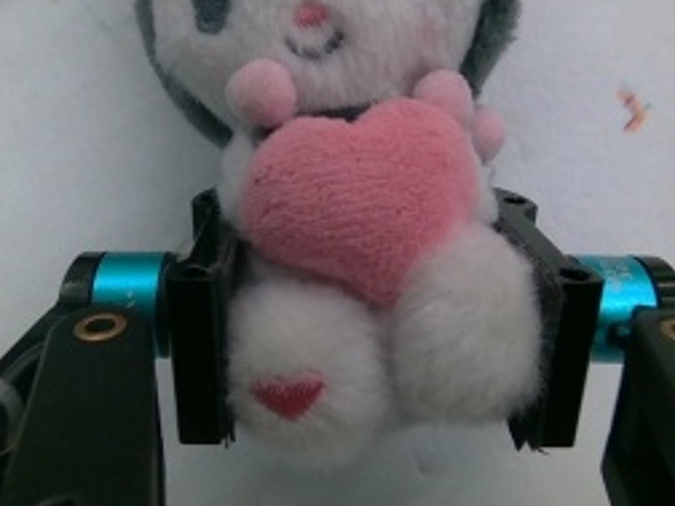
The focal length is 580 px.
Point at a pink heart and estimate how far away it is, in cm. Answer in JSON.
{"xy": [360, 191], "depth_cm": 7.1}
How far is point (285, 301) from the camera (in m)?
0.075
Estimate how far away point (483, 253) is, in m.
0.073
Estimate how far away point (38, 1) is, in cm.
15.8
